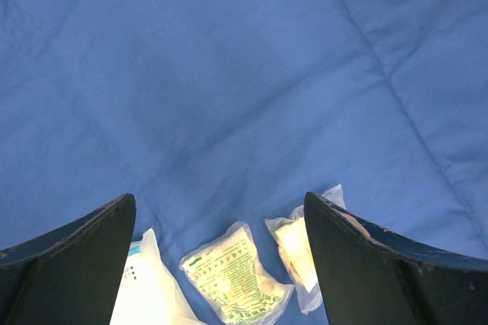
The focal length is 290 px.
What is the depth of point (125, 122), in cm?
32.5
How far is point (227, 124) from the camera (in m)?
0.327
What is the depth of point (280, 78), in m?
0.326
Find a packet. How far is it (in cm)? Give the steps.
Pixel: (244, 294)
Endpoints: (210, 303), (261, 265)
Size in pixels = √((261 - 210)² + (303 - 265)²) = 64 px
Physical size ≈ 6.9 cm
Depth = focal length × physical size / size in pixels = 290 × 6.9 / 64 = 31.3 cm
